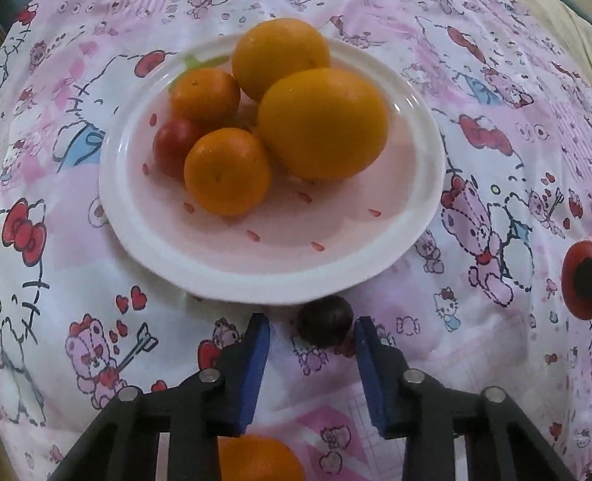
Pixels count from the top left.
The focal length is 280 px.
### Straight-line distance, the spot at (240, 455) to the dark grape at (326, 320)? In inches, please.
My estimate is 2.8 in.

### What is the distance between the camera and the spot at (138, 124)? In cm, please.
Depth: 14.4 cm.

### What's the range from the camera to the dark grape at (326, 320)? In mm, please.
About 118 mm.

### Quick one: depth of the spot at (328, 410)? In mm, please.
About 112 mm.

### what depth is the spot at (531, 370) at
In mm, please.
Close to 113 mm.

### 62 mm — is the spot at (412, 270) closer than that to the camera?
No.

